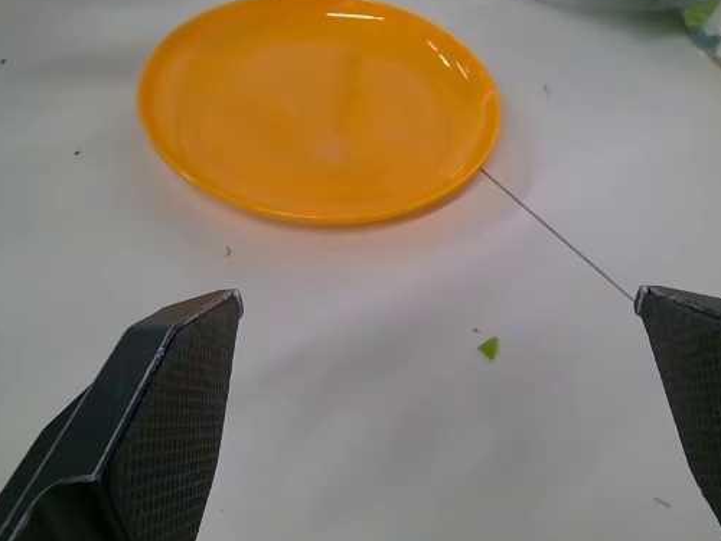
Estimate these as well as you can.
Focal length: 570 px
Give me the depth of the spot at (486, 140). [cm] 35.4
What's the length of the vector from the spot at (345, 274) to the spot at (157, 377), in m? 0.230
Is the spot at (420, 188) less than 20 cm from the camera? no
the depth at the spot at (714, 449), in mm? 81
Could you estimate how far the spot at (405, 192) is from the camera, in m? 0.333
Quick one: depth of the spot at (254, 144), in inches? 13.7
